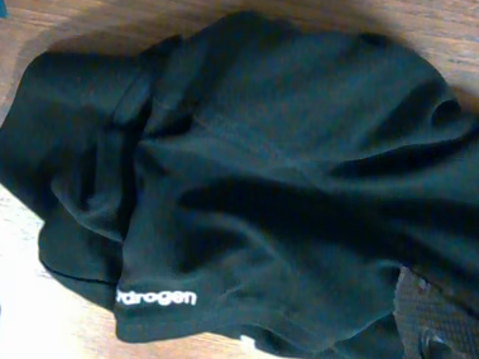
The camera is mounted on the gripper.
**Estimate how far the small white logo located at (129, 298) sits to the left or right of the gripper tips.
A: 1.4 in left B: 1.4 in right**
A: 1.4 in left

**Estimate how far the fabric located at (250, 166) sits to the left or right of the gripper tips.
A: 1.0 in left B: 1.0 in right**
B: 1.0 in right

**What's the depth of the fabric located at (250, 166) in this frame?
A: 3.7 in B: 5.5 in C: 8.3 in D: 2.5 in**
C: 8.3 in

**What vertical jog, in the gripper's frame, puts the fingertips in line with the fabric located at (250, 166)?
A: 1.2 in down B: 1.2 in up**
A: 1.2 in down

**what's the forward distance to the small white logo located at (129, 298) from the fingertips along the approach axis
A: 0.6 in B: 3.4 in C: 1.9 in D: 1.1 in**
B: 3.4 in

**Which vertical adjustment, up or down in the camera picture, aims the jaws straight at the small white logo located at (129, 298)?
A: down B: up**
A: down

